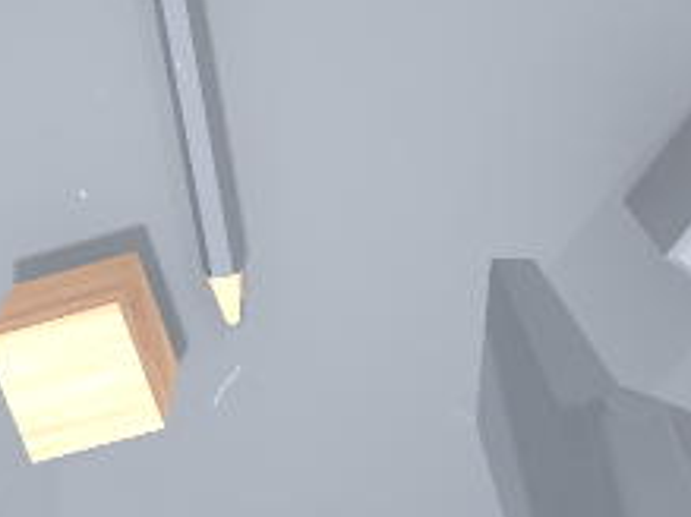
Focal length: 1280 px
### How far is the block near <83, 357> from me, looking through this camera?
(a) 46.1 cm
(b) 14.2 cm
(c) 83.1 cm
(d) 25.6 cm
(d)

### What's the camera depth reading for the spot at <29, 490>?
(a) 30.0 cm
(b) 63.8 cm
(a)

### Find the depth of the spot at <156, 58>.
(a) 26.3 cm
(b) 18.2 cm
(a)

